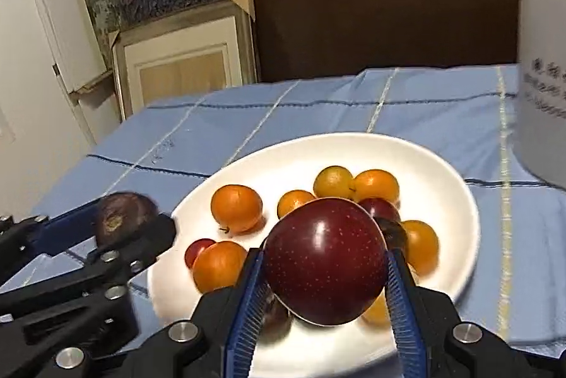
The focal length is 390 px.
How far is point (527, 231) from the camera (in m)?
0.28
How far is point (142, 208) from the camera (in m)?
0.18
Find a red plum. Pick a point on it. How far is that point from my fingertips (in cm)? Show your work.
Where the fingertips would meet: pixel (330, 267), depth: about 12.9 cm
Red plum: pixel (324, 262), depth: about 10.8 cm
Ahead = object depth - fingertip depth = 10.8 - 12.9 = -2.1 cm
Right of the fingertips: about -0.2 cm
Down from the fingertips: about -0.8 cm
Distance = sqrt(ahead^2 + right^2 + down^2) = sqrt((-2.1)^2 + (-0.2)^2 + (-0.8)^2) = 2.3 cm
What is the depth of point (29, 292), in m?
0.10
